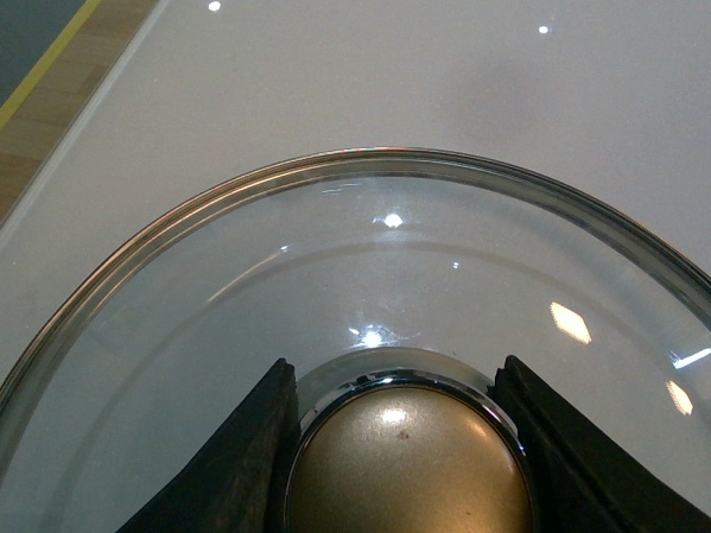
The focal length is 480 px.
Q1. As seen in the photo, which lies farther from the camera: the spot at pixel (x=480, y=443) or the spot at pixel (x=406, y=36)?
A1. The spot at pixel (x=406, y=36) is the more distant one.

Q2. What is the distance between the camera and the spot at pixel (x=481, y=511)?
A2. Depth: 74 millimeters.

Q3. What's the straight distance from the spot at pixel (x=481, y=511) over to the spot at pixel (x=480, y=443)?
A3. I get 10 millimeters.

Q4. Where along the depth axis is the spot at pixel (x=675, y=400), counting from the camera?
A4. I'd say 165 millimeters.

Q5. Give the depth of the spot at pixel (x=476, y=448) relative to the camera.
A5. It's about 79 millimeters away.

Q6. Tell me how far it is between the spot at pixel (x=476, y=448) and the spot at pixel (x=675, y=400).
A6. Close to 127 millimeters.

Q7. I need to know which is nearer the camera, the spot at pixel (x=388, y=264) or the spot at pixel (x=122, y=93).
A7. The spot at pixel (x=388, y=264) is the nearer one.

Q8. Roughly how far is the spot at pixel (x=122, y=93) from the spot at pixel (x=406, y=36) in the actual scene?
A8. I'd say 166 millimeters.

